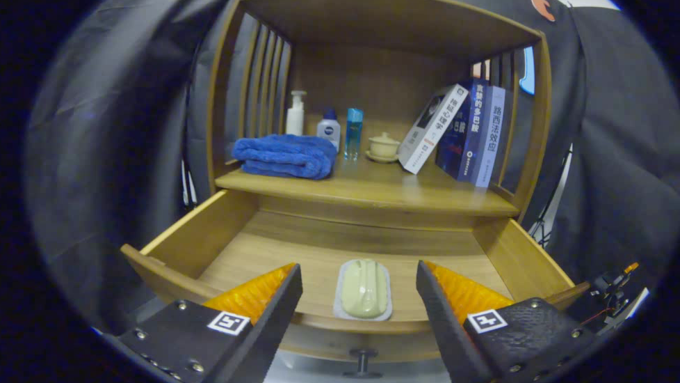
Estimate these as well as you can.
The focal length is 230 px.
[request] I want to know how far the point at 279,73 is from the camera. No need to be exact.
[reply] 53 cm.
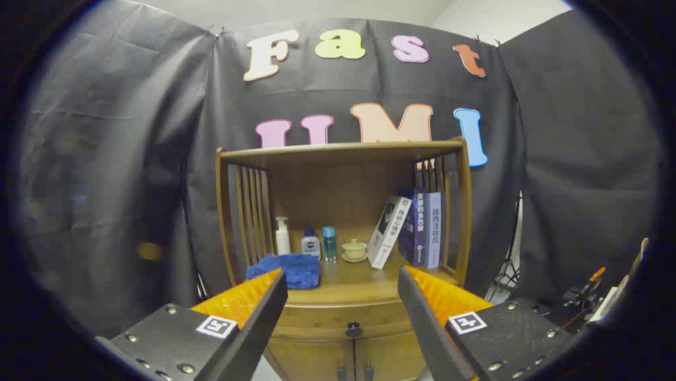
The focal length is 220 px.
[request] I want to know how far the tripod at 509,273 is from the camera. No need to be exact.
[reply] 101 cm.
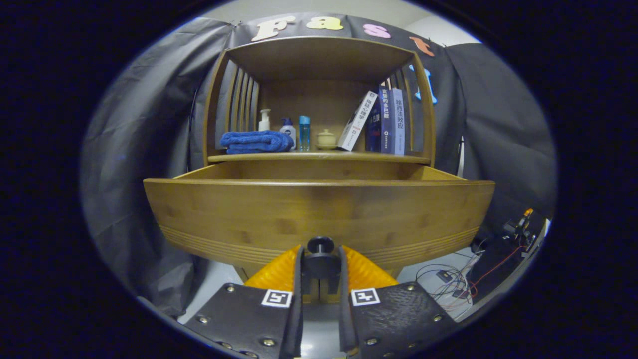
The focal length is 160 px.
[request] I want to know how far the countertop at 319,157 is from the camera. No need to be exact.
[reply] 32 cm.
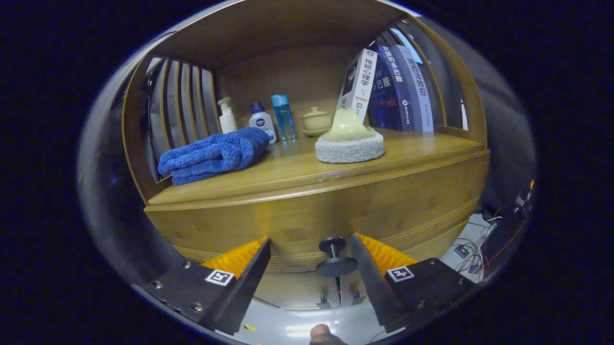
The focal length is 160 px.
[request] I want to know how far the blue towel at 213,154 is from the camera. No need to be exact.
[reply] 17 cm.
